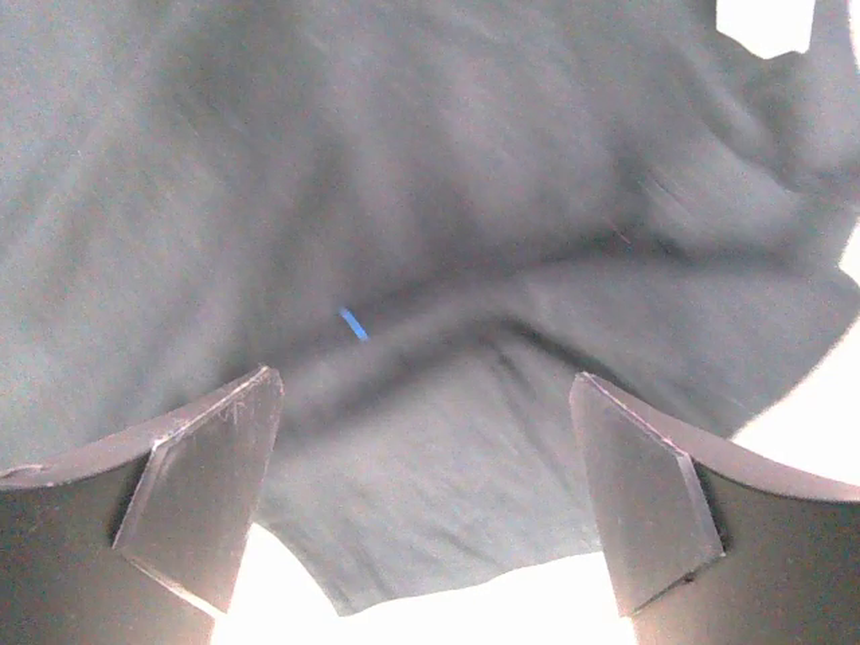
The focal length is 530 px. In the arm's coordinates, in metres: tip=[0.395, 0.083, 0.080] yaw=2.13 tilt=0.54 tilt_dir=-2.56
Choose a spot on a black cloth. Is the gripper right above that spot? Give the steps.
Black cloth: at (542, 191)
Spot straight below the gripper: (427, 317)
Offset right in the image ≈ 0.041 m
Offset up in the image ≈ 0.049 m
Image right, in the arm's axes = (cos(yaw), sin(yaw)) = (cos(2.13), sin(2.13)) = (-0.531, 0.848)
Image up, in the arm's axes = (-sin(yaw), cos(yaw)) = (-0.848, -0.531)
Move = offset right × image right + offset up × image up = 0.041 × (-0.531, 0.848) + 0.049 × (-0.848, -0.531) = (-0.063, 0.009) m
Target = tip + move = (0.395, 0.083) + (-0.063, 0.009) = (0.332, 0.092) m
Distance to move = √((-0.063)² + 0.009²) = 0.064 m
Lined up (within 0.02 m)? 0.064 ≥ 0.02, so no
